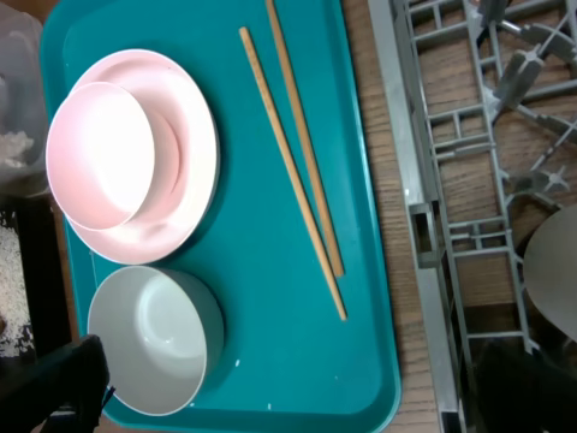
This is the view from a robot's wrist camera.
Question: Is the point at (331,176) nearer the camera than the point at (441,380) is?
Answer: no

Question: Quick check: how far is the point at (172,367) from the point at (189,330)? In centimetres, please. A rough figure will do.
Answer: approximately 4 centimeters

Question: Please give distance of the point at (155,42) from the point at (345,137). In centimetres, please. A rough figure will do.
Answer: approximately 20 centimeters

Question: is the point at (345,137) closer than 50 centimeters to the camera
Answer: yes

